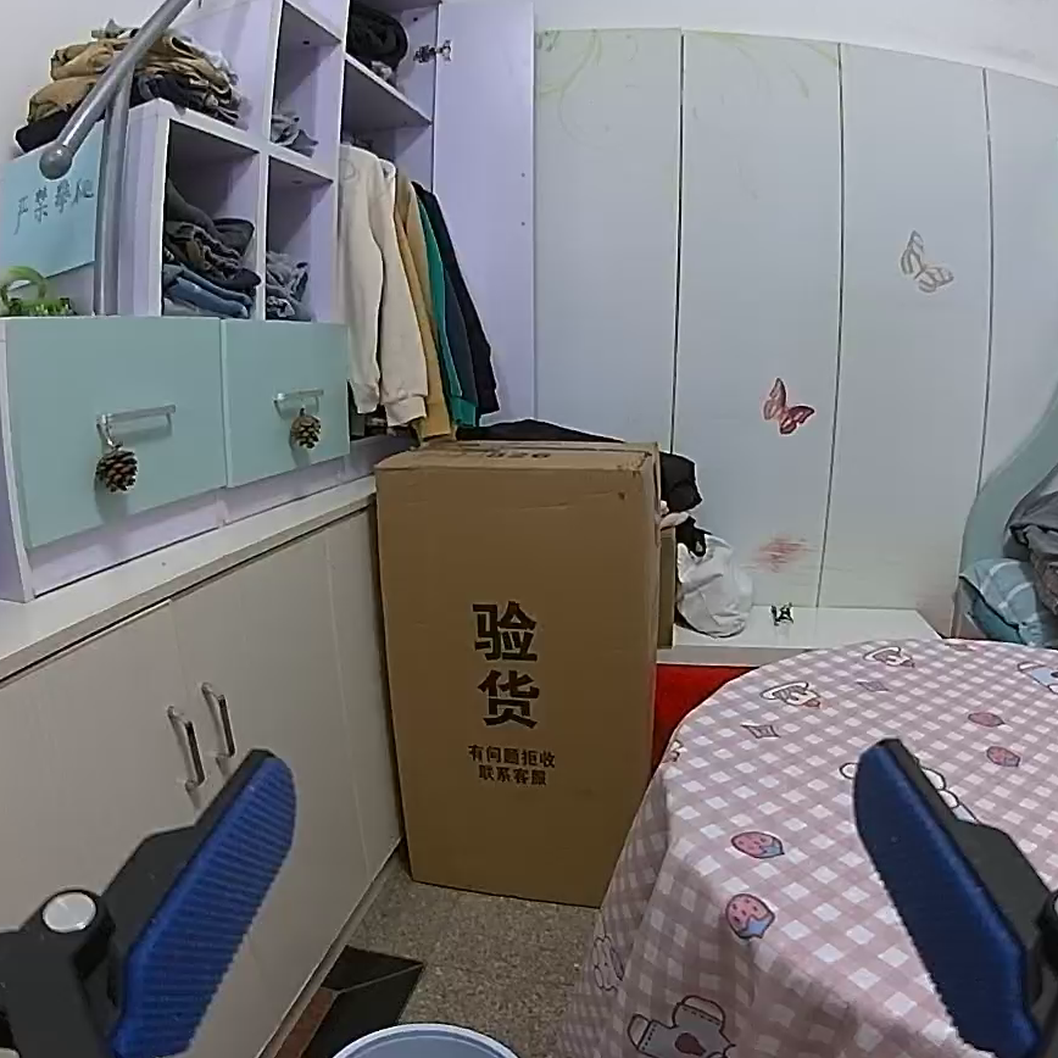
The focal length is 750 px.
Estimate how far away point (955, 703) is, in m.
0.58
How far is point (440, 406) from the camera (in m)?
1.39
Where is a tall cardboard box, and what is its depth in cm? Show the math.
Position in the image: (519, 562)
Opposite edges: (389, 674), (652, 674)
Size in the image = 652 - 389 = 263 px
True size ≈ 44.9 cm
Distance = focal length × true size / size in the image = 750 × 44.9 / 263 = 128.0 cm
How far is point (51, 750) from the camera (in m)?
0.54
